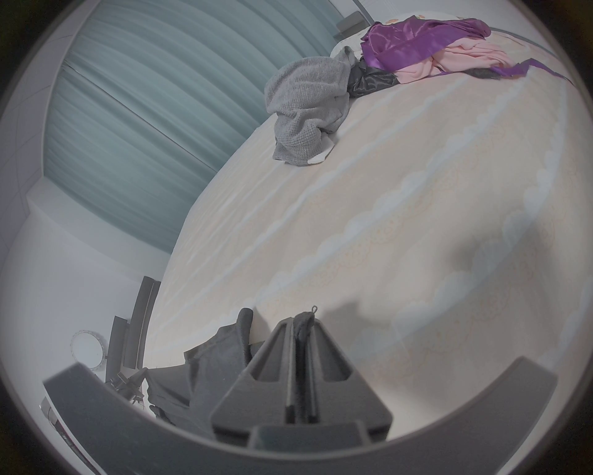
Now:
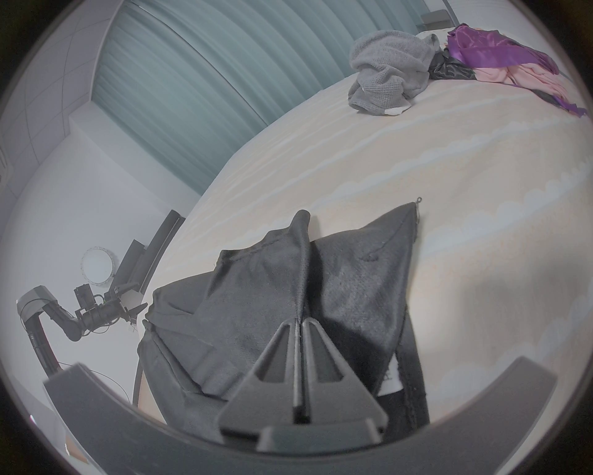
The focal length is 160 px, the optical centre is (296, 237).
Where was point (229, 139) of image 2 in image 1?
[182, 193]
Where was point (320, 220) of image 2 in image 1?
[264, 317]
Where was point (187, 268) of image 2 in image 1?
[173, 353]
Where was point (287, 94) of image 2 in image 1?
[226, 137]
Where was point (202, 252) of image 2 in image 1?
[181, 337]
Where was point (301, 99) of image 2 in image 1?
[241, 139]
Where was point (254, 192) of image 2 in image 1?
[209, 271]
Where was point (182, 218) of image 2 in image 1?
[157, 283]
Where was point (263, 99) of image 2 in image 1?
[205, 147]
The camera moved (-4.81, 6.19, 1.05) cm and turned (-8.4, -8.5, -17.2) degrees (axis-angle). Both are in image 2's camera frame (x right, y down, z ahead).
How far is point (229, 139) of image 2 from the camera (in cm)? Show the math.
Same point in image 1: (182, 193)
Lens distortion: too large to triangulate
Estimated depth ≈ 143.7 cm
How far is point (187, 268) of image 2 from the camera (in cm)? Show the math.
Same point in image 1: (173, 353)
Lens distortion: too large to triangulate
Estimated depth ≈ 31.9 cm
